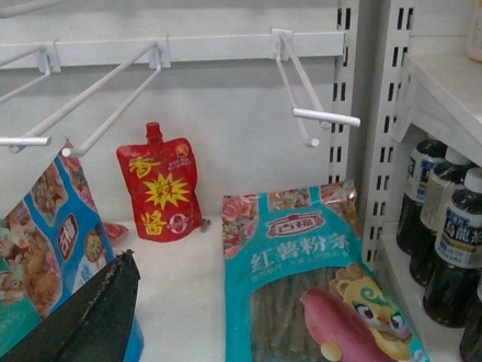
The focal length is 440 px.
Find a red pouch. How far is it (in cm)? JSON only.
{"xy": [160, 172], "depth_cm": 59.2}
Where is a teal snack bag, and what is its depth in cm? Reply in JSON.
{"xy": [325, 351], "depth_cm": 41.5}
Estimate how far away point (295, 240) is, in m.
0.561
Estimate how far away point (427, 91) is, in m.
0.510
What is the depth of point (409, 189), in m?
0.649
